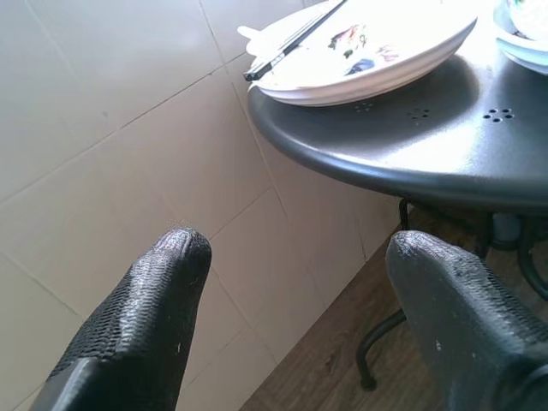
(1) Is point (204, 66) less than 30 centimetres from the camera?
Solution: Nope
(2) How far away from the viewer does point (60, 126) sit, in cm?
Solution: ~41.6 centimetres
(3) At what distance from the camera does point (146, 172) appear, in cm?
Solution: ~50.4 centimetres
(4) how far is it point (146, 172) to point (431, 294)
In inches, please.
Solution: ~19.1 inches
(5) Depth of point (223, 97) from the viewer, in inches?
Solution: ~21.5 inches
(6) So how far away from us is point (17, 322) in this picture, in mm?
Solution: ~456 millimetres
